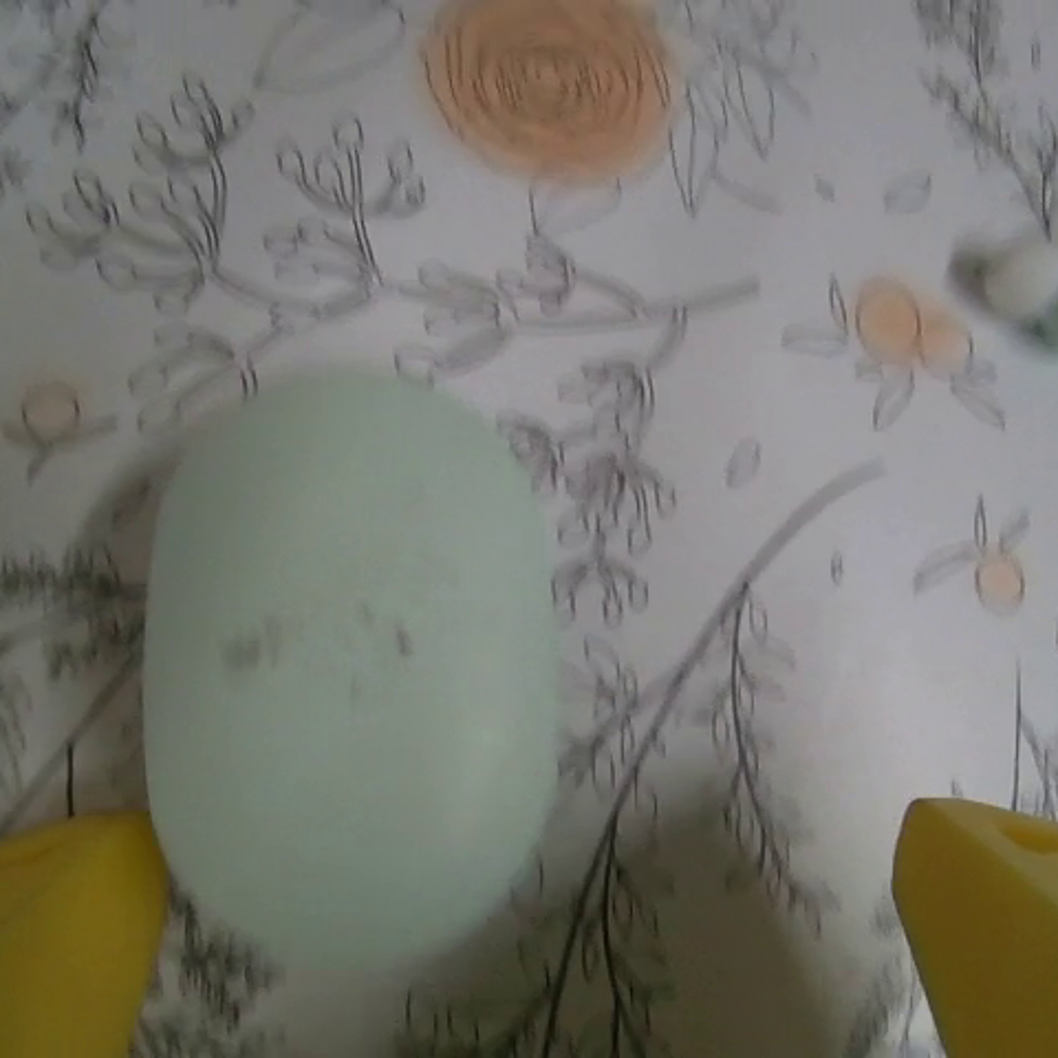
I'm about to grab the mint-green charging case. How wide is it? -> 4.1 centimetres
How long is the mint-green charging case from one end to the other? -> 6.0 centimetres
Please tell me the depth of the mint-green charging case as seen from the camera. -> 8.3 centimetres
